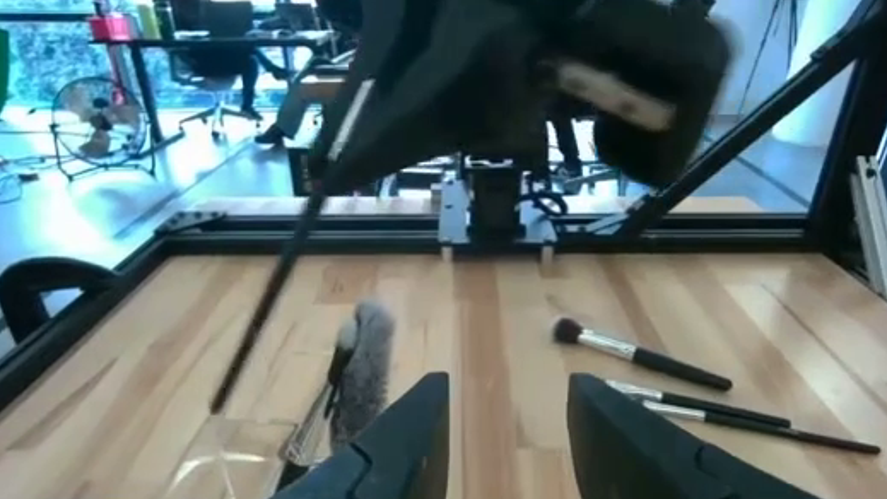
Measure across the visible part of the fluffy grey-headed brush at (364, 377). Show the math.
Real span ≈ 1.8 cm
Opposite edges: (344, 373), (387, 383)
Span in the image = √((387 − 344)² + (383 − 373)²) = 44 px
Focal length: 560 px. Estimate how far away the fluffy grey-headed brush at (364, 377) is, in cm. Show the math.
Distance from the camera = focal length × real span / span in the image = 560 × 1.8 / 44 = 22.9 cm
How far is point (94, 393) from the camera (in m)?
0.398
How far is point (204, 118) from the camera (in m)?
3.861
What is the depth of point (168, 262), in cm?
58.9
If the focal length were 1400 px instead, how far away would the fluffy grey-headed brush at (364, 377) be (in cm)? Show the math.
Distance from the camera = focal length × real span / span in the image = 1400 × 1.8 / 44 = 57.3 cm
